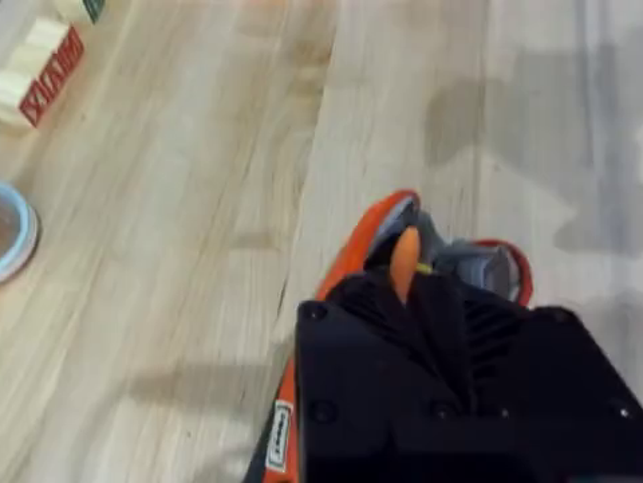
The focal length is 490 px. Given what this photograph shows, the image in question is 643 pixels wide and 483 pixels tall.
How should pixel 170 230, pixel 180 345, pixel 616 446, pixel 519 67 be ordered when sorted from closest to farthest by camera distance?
pixel 616 446 < pixel 180 345 < pixel 170 230 < pixel 519 67

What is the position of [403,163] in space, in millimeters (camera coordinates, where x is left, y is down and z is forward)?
(-66, -63, 399)

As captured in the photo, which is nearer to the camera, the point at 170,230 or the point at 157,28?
the point at 170,230

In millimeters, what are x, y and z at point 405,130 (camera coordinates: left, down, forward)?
(-69, -92, 411)

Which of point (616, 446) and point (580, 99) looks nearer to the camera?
point (616, 446)

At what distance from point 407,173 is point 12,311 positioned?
1.026 feet

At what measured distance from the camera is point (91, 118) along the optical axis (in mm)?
396

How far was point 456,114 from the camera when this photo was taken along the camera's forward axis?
1.382 ft

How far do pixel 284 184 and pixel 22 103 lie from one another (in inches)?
8.44

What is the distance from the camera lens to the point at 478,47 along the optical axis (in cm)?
45.0

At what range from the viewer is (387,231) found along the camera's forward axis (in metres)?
0.275

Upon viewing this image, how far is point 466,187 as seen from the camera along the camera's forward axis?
39.5 cm

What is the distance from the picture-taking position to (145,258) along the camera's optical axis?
354mm

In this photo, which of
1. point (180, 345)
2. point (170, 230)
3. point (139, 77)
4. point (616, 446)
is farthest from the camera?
point (139, 77)

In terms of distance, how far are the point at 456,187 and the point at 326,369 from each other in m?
0.306

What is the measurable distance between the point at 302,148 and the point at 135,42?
185mm

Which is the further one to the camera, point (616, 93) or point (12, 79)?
point (616, 93)

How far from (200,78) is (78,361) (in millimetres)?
250

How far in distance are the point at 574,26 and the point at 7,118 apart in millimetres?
504

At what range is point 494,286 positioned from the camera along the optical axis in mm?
298

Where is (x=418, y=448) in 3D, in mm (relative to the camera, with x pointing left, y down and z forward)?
(-18, 38, 91)

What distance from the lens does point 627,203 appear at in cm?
39.9

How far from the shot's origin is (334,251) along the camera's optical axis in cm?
36.6
